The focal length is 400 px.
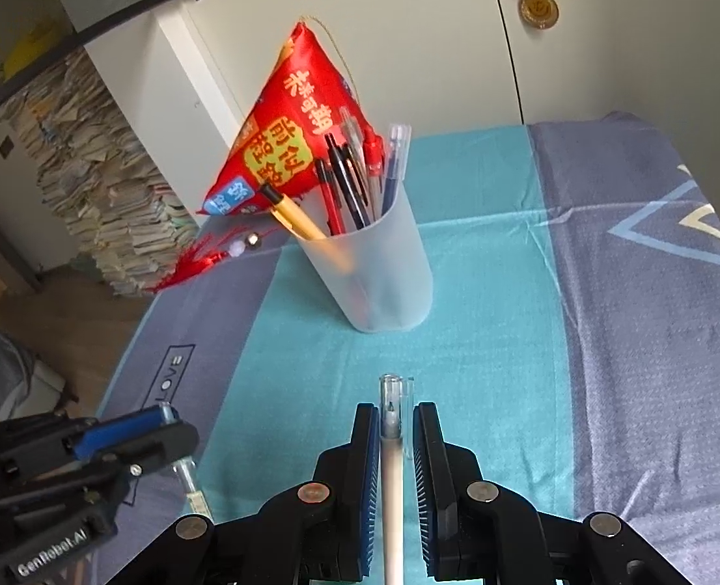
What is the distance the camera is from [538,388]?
8.48 inches

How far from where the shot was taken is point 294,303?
13.60 inches

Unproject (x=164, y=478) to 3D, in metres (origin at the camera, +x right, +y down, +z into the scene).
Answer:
(-0.157, 0.143, 0.264)

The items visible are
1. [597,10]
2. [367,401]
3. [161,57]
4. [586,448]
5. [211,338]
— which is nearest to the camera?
[586,448]

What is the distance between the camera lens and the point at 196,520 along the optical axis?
6.7 cm

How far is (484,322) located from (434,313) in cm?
3.8

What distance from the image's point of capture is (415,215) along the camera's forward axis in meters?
0.36

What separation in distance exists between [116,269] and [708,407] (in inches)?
71.35

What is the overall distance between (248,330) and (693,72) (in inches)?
29.23

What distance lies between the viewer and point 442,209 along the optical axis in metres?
0.36

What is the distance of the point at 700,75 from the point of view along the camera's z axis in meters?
0.40

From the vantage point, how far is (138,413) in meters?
0.18

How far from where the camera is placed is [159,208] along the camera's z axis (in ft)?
3.61

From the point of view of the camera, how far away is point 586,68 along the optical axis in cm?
48.7

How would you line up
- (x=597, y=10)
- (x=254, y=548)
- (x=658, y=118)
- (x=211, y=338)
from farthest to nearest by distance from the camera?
(x=658, y=118), (x=597, y=10), (x=211, y=338), (x=254, y=548)

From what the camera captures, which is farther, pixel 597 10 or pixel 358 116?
pixel 597 10

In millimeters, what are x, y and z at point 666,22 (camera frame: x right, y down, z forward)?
(448, -423, 366)

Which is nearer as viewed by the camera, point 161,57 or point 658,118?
point 658,118

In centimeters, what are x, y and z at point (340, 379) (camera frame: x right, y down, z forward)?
(-1.4, 6.0, 27.4)

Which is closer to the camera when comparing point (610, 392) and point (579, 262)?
point (610, 392)

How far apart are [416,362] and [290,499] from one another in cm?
19.3

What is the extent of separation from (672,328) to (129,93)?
95.0 cm

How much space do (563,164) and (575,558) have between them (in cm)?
36.9
